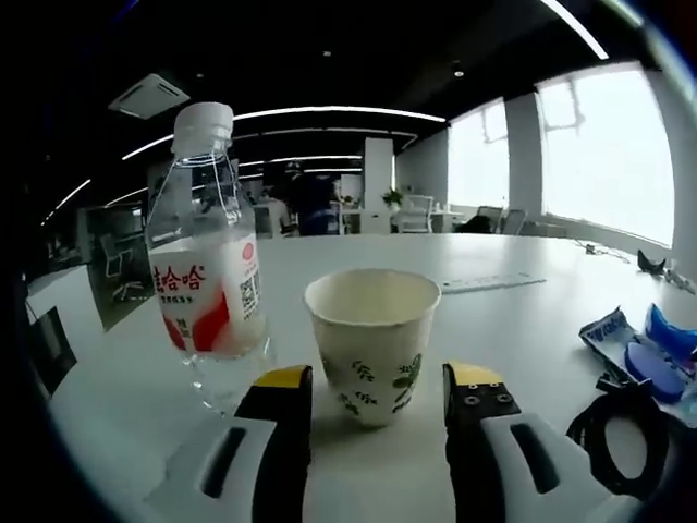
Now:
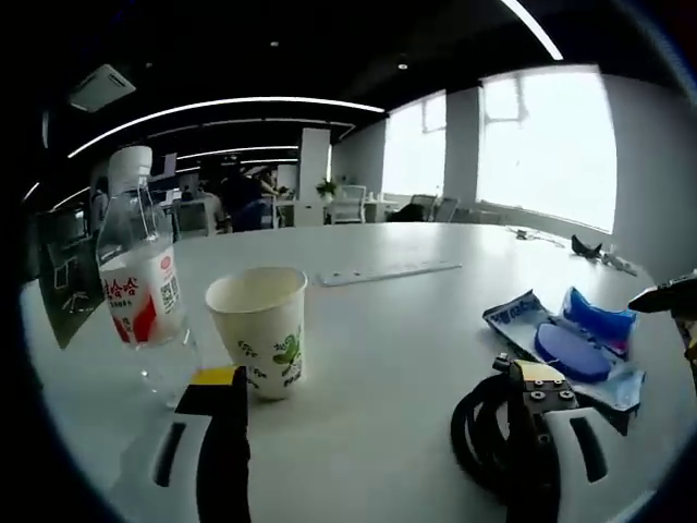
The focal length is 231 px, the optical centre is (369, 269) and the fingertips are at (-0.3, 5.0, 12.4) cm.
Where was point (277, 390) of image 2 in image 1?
[381, 417]
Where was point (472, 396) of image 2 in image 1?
[585, 418]
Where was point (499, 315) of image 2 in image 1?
[594, 332]
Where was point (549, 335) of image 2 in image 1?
[638, 354]
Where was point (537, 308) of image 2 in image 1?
[624, 326]
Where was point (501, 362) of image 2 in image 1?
[606, 382]
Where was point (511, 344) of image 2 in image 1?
[608, 363]
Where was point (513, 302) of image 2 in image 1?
[605, 319]
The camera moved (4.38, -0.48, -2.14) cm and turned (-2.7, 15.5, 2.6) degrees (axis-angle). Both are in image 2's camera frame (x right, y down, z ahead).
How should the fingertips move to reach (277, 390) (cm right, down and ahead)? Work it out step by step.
Match in image 1: (381, 417)
Lens distortion: too large to triangulate
Depth: about 13.4 cm
Right of the camera: about -6.4 cm
Down from the camera: about 8.4 cm
From the fingertips = (right, down, depth) - fingertips = (-6.4, 8.4, 13.4) - (-0.3, 5.0, 12.4) = (-6.1, 3.4, 1.0) cm
Between the fingers? no
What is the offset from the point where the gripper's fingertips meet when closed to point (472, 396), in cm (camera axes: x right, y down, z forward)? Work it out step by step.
Match in image 1: (585, 418)
Lens distortion: too large to triangulate
Depth: about 13.0 cm
Right of the camera: about 7.0 cm
Down from the camera: about 8.7 cm
From the fingertips = (right, down, depth) - fingertips = (7.0, 8.7, 13.0) - (-0.3, 5.0, 12.4) = (7.3, 3.7, 0.6) cm
Between the fingers? no
